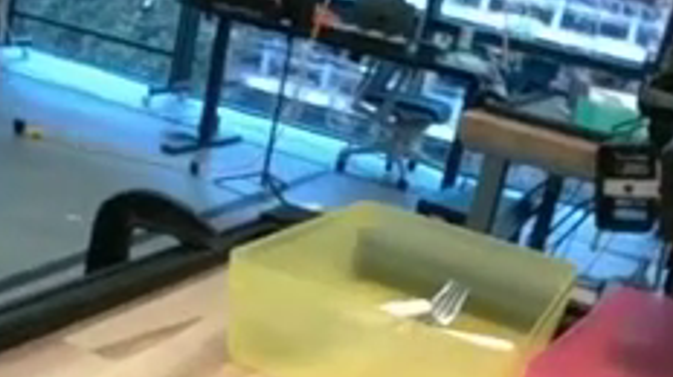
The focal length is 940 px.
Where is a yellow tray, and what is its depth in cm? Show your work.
Pixel: (358, 366)
Endpoints: (232, 260), (526, 359)
Size in the image = sqrt((526 - 232)^2 + (359 - 260)^2) = 310 px
Actual size ≈ 18.2 cm
Depth = focal length * actual size / size in the image = 940 * 18.2 / 310 = 55.2 cm
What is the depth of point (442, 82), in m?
4.284
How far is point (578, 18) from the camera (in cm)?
426.4
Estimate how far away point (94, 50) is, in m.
4.826
